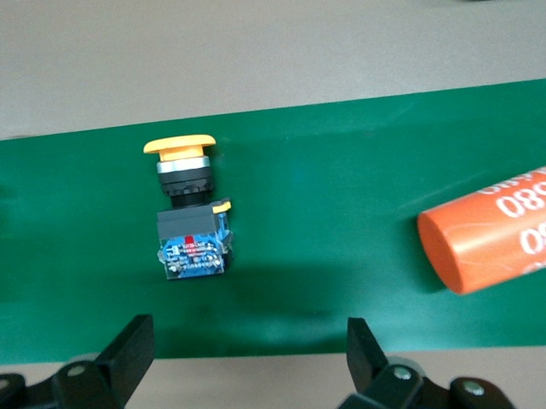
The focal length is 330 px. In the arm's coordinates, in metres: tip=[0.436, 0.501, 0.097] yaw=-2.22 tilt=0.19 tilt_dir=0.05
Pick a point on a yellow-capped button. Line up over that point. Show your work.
Yellow-capped button: pixel (189, 214)
Spot straight below the gripper: (263, 307)
Gap right in the picture ≈ -0.037 m
Gap up in the picture ≈ 0.056 m
Picture right, in the arm's axes = (cos(yaw), sin(yaw)) = (cos(-2.22), sin(-2.22)) = (-0.605, -0.797)
Picture up, in the arm's axes = (-sin(yaw), cos(yaw)) = (0.797, -0.605)
Move = gap right × picture right + gap up × picture up = -0.037 × (-0.605, -0.797) + 0.056 × (0.797, -0.605) = (0.067, -0.004) m
Target = tip + move = (0.436, 0.501) + (0.067, -0.004) = (0.503, 0.497) m
Length of the move = √(0.067² + (-0.004)²) = 0.067 m
Lined up to begin with (within 0.02 m)? 0.067 ≥ 0.02, so no
